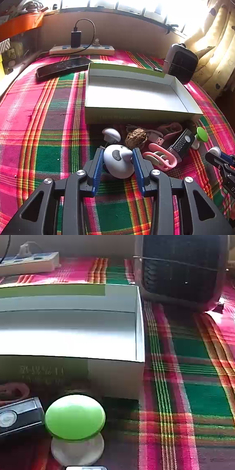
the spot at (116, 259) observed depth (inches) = 21.9
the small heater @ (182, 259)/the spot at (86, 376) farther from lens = small heater @ (182, 259)
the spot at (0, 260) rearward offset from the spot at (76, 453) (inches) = 13.7
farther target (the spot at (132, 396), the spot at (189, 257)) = spot at (189, 257)
